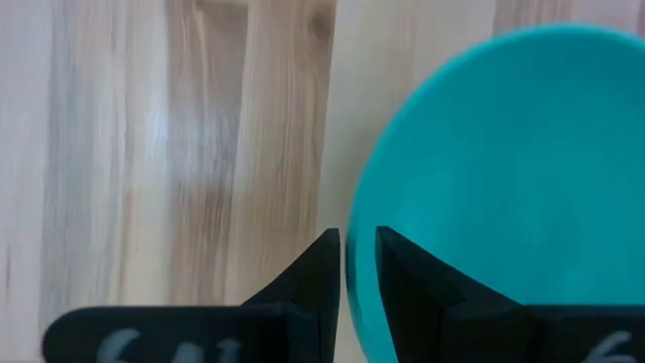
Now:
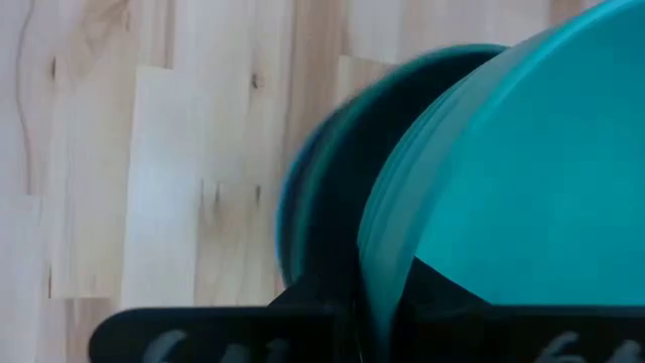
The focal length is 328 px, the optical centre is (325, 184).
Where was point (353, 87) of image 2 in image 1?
out of view
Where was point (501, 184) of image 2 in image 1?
out of view
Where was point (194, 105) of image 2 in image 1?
out of view
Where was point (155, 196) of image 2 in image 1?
out of view
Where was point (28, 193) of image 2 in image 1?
out of view
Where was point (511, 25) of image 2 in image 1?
out of view
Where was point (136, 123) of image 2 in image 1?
out of view
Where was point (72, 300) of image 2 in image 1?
out of view
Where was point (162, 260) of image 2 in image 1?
out of view
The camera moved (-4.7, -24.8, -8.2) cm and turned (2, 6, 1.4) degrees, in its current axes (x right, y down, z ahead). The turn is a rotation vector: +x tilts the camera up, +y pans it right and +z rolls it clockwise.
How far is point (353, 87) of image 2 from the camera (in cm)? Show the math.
In image 1: out of view, so can't triangulate
Depth: about 23.9 cm
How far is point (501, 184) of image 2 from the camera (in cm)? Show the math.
In image 1: out of view, so can't triangulate
Depth: about 13.5 cm
